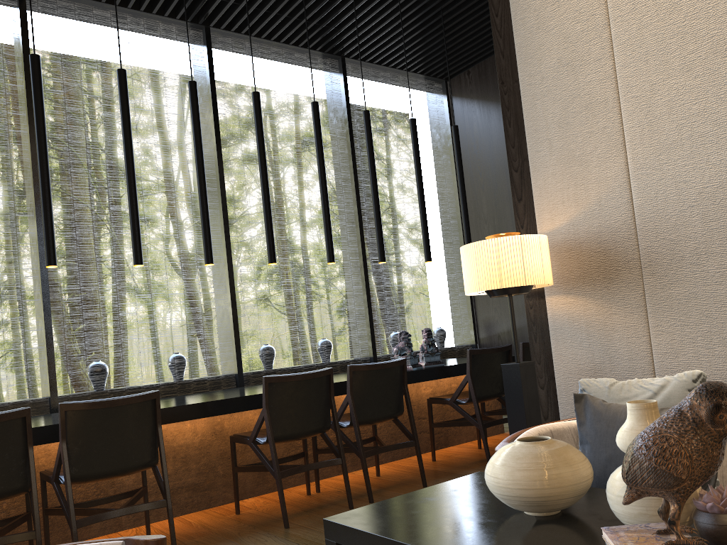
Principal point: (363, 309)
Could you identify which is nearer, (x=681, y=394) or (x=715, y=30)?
(x=681, y=394)

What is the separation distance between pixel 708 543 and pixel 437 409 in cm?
414

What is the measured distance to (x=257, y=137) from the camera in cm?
454

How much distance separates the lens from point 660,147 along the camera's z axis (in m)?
2.43

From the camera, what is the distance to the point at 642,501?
1.17m

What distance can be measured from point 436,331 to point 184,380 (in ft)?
9.48

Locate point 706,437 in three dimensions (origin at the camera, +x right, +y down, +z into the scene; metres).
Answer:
(0.55, 0.20, 1.00)

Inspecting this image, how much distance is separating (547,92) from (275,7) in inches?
140

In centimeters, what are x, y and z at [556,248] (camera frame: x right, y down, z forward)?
(87, -28, 283)

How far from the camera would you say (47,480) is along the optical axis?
3.08 meters

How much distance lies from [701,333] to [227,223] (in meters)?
4.18

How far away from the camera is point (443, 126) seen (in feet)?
24.7

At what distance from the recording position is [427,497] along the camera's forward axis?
169 centimetres

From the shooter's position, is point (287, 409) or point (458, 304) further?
point (458, 304)

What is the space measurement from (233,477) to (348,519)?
2.41 m

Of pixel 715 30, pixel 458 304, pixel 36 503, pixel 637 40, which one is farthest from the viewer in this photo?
pixel 458 304

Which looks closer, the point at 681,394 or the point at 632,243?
the point at 681,394

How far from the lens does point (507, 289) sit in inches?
104

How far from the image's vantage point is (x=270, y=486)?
428cm

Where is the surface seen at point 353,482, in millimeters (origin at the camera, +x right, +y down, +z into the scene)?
(-66, 1190, 4316)

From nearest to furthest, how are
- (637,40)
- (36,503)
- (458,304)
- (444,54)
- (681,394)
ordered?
(681,394), (637,40), (36,503), (444,54), (458,304)

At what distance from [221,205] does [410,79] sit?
9.95 feet

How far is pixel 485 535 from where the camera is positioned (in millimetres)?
1330
